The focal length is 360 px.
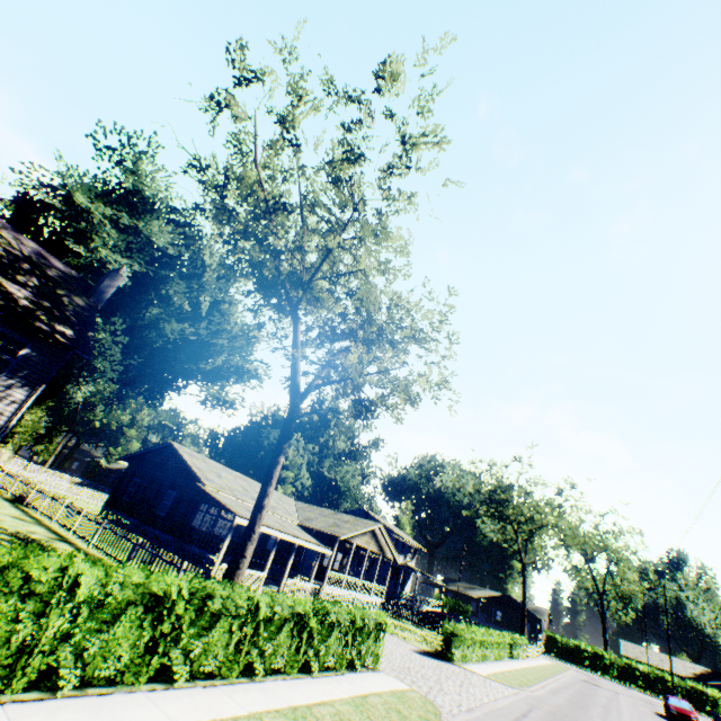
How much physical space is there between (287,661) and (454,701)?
732 centimetres

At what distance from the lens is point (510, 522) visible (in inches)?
1820

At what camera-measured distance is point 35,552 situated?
5.53 metres

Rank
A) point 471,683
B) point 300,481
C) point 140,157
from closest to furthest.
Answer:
point 471,683, point 140,157, point 300,481

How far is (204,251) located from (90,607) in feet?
157

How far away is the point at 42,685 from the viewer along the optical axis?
18.6 ft

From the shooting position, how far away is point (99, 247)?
115ft

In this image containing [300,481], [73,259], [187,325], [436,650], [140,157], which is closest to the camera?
[436,650]

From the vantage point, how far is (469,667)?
2059cm

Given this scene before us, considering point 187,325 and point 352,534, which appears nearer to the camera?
point 352,534

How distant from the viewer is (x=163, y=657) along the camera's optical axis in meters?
7.00

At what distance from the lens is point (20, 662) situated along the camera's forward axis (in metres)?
5.40

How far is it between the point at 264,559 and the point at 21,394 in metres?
21.5

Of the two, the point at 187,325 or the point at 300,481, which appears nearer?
the point at 187,325

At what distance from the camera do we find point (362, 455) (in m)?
72.5

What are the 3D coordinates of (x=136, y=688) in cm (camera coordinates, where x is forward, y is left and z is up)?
(657, 408, -599)

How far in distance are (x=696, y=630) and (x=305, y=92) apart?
120513 mm

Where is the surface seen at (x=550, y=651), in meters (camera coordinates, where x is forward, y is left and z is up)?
(55.91, -29.44, -45.16)

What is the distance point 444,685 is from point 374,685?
17.2 feet

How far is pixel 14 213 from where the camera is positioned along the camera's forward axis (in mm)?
32875

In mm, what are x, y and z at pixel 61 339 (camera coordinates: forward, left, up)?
(13758, 11415, 795)

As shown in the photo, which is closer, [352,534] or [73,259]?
[352,534]

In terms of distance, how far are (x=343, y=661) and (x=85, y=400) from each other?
8395 centimetres
